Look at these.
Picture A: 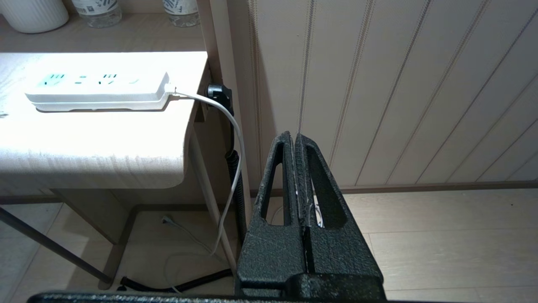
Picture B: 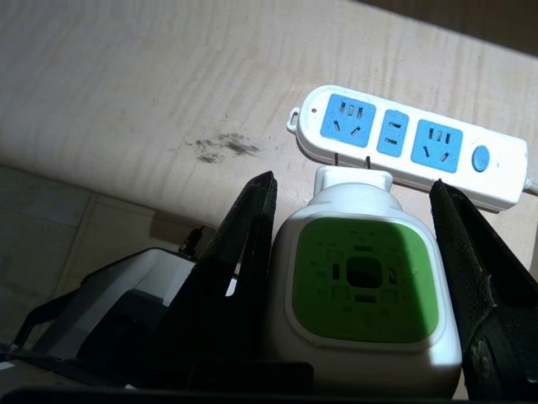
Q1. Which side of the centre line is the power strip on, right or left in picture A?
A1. left

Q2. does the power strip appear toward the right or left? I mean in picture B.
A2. right

